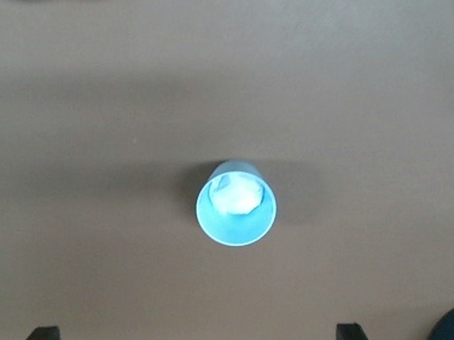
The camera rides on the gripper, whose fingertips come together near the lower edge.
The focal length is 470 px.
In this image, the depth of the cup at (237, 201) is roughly 50.7 centimetres.
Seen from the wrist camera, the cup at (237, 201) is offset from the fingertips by 2.1 centimetres to the right.
